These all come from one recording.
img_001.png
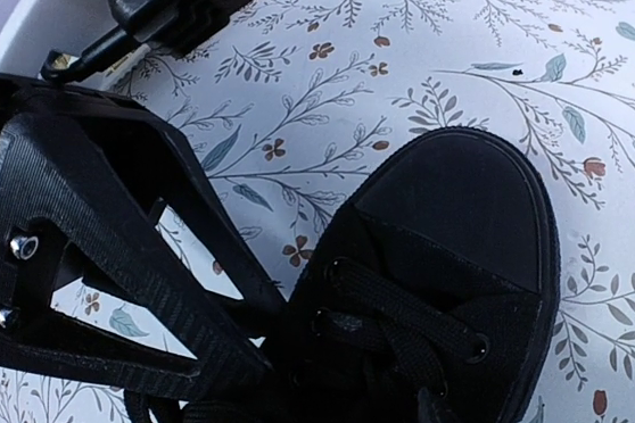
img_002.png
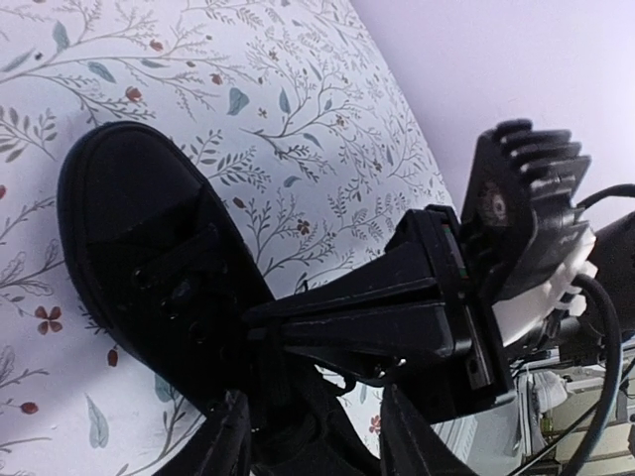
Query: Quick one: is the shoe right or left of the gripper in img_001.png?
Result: Right.
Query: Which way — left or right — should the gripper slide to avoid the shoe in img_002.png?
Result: Right.
